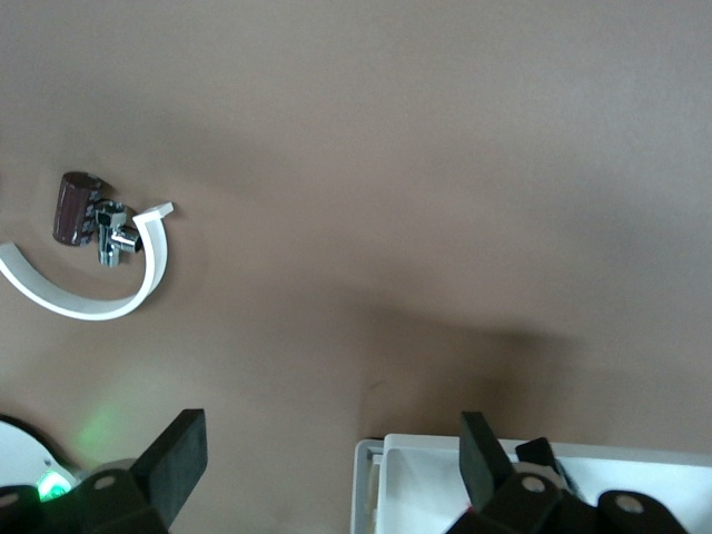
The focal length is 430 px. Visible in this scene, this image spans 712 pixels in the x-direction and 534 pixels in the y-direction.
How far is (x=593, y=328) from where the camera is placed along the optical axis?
0.41m

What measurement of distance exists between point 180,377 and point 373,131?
0.34 metres

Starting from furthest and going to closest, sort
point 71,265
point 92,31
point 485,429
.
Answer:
1. point 71,265
2. point 92,31
3. point 485,429

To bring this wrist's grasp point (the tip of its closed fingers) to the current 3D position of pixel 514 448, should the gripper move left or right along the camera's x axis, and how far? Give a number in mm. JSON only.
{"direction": "right", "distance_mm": 108}

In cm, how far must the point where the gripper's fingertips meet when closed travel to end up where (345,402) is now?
31.8

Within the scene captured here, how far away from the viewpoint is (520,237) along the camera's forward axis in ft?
1.23

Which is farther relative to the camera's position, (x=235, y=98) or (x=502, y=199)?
(x=502, y=199)

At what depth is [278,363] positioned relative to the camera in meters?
0.45

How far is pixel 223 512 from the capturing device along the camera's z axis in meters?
0.58

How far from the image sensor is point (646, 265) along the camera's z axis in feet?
1.24

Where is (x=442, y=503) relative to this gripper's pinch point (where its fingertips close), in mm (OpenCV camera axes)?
(68, 99, 134)

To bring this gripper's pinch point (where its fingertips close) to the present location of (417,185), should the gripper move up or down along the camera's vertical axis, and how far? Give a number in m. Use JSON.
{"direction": "up", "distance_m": 0.134}

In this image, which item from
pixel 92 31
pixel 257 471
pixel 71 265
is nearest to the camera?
pixel 92 31

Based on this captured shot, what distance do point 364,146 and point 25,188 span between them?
30.7 centimetres

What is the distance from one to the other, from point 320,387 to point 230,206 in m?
0.21

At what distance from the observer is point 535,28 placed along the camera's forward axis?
11.88 inches

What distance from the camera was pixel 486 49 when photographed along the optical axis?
310mm

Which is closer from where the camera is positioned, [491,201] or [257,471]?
[491,201]

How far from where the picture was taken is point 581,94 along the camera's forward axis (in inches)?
12.56

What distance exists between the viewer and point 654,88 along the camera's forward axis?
31.4cm

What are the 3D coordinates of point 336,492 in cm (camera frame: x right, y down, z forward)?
(-2.9, 27.9, 54.3)

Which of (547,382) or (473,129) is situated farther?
(547,382)

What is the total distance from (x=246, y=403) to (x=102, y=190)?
0.26m

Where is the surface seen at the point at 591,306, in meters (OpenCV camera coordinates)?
(0.216, 0.032, 0.400)

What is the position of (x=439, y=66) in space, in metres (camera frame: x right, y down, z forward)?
(0.059, -0.152, 0.317)

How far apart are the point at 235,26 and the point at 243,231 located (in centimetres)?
16.3

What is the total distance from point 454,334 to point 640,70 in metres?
0.26
